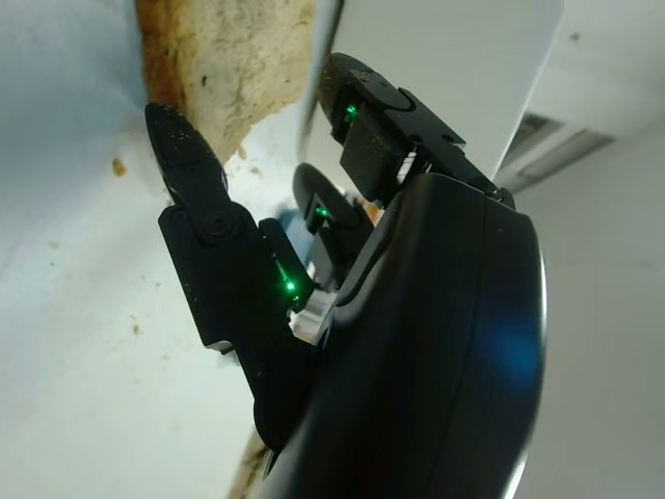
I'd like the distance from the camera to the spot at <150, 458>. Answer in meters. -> Depth: 0.209 m.
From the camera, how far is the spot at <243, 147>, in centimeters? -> Around 18.5 cm.
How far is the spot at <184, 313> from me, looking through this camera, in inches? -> About 7.4 in from the camera.
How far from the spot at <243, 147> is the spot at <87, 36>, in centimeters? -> Around 10.2 cm.
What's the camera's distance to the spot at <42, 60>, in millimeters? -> Its depth is about 77 mm.
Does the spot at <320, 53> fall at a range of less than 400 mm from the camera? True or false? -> true
